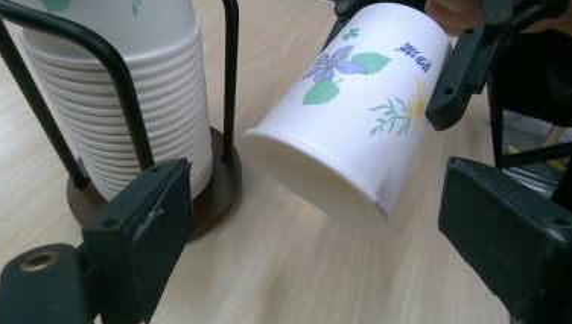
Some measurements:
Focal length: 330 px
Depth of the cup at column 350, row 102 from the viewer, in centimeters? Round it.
Roughly 11cm from the viewpoint.
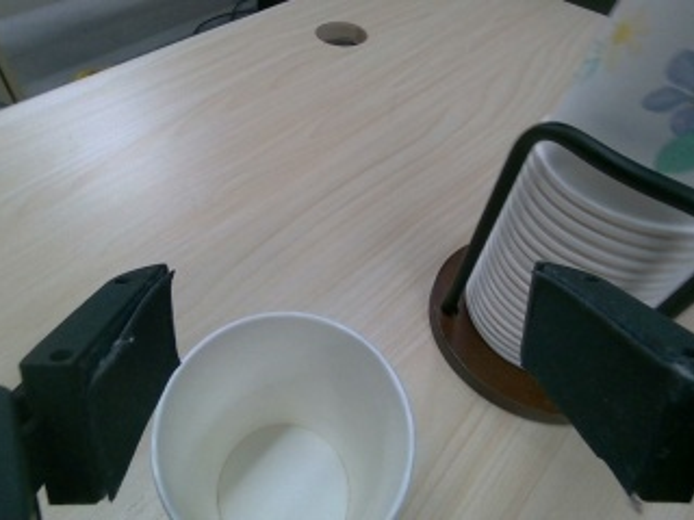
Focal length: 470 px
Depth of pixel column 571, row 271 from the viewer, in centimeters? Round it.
Roughly 9cm from the viewpoint.
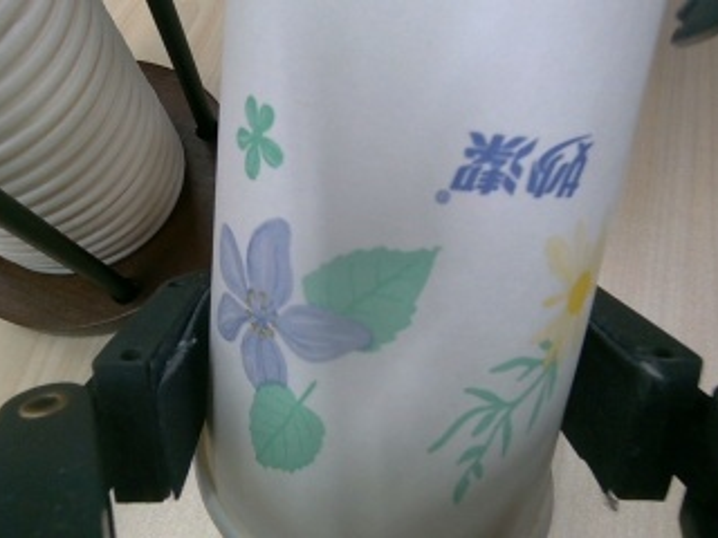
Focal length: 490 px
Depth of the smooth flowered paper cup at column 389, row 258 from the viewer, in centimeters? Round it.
Roughly 5cm from the viewpoint.
